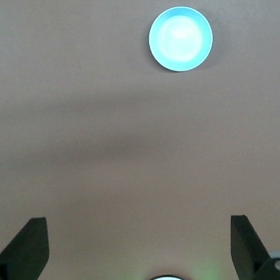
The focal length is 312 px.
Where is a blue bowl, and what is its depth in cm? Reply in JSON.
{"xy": [181, 38], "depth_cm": 62.0}
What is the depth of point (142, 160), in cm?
68.0
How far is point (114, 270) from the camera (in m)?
0.74
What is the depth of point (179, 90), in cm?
64.8
